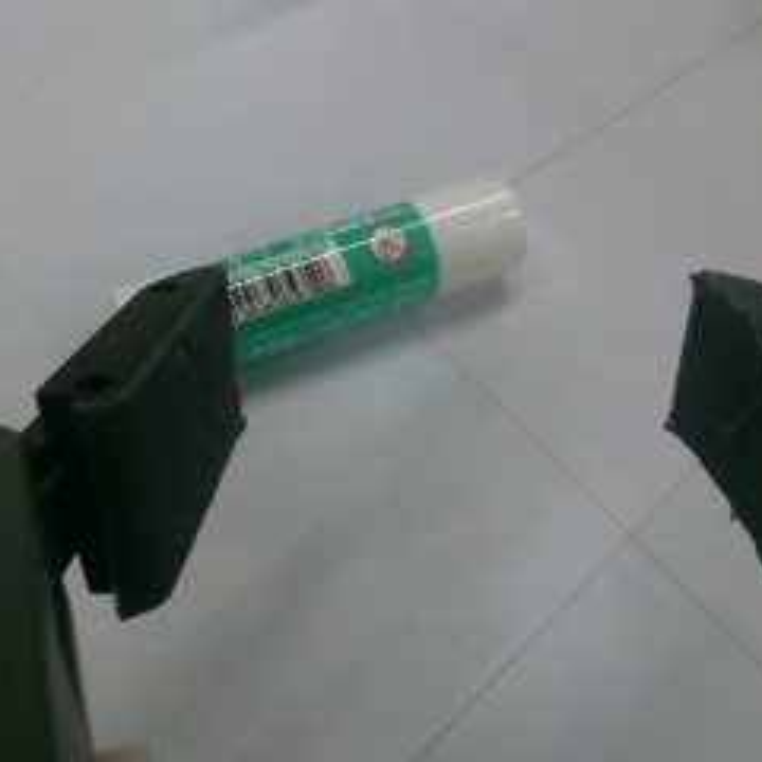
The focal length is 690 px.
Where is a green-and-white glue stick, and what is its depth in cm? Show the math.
Pixel: (363, 268)
Edge pixels: (357, 218), (388, 312)
Size in pixels = √((388 - 357)² + (312 - 218)²) = 99 px
True size ≈ 2.3 cm
Distance from the camera = focal length × true size / size in pixels = 690 × 2.3 / 99 = 16.0 cm
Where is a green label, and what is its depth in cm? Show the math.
Pixel: (322, 280)
Edge pixels: (313, 233), (345, 329)
Size in pixels = √((345 - 313)² + (329 - 233)²) = 101 px
True size ≈ 2.3 cm
Distance from the camera = focal length × true size / size in pixels = 690 × 2.3 / 101 = 15.7 cm
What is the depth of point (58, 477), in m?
0.077
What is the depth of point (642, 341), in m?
0.181
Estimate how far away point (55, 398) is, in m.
0.075
